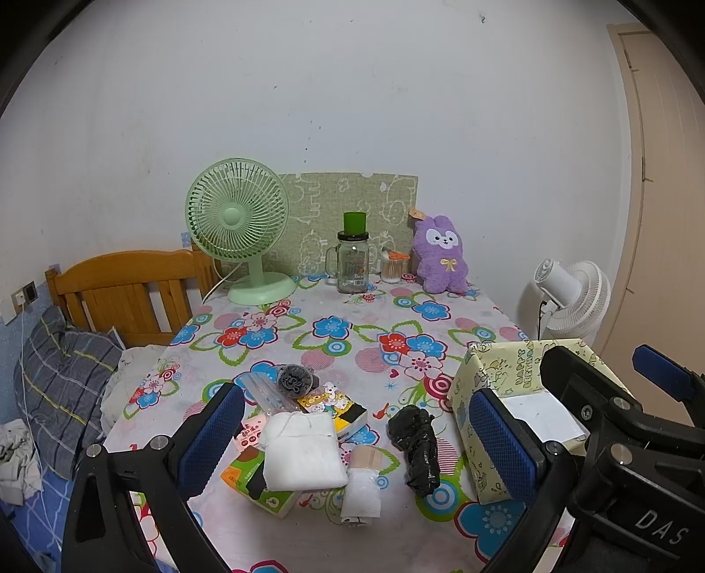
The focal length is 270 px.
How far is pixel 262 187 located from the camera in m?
0.45

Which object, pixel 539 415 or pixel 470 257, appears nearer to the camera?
pixel 539 415

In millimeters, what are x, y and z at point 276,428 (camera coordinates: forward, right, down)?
(242, -77, 119)

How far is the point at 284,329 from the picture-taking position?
0.50 m

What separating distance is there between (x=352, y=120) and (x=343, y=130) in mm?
39

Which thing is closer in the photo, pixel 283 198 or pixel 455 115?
pixel 283 198

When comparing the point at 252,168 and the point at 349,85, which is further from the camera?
the point at 349,85

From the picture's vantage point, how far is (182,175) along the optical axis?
59.0 cm

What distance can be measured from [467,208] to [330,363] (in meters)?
0.61

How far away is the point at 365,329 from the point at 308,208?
0.39 meters

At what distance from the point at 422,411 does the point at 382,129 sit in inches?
26.43

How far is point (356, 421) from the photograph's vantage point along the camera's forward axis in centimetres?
28.6

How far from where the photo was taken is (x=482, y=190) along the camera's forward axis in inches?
27.29

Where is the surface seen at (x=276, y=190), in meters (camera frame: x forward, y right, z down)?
(0.471, -0.151, -0.226)

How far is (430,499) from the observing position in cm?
21.4

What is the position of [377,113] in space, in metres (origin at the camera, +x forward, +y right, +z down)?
(0.581, 0.058, -0.516)

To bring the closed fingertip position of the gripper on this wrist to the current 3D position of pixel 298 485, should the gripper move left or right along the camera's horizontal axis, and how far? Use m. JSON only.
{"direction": "left", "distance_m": 0.049}

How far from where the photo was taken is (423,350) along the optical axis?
0.45 meters

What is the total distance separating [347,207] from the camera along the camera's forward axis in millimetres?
697

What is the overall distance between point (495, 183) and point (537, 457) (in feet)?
2.76

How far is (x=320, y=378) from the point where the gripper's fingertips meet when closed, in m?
0.27

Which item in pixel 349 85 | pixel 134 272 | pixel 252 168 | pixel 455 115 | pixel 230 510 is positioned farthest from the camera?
pixel 134 272

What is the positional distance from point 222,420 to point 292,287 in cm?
58.3

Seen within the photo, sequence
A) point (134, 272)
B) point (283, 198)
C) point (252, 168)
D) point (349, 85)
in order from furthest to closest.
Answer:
point (134, 272) > point (349, 85) > point (283, 198) > point (252, 168)

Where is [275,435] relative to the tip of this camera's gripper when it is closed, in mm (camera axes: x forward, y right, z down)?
(104, -77, 88)

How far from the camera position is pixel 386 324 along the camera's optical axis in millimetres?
525

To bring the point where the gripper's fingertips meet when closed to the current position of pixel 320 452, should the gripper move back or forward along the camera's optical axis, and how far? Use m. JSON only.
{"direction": "forward", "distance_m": 0.095}
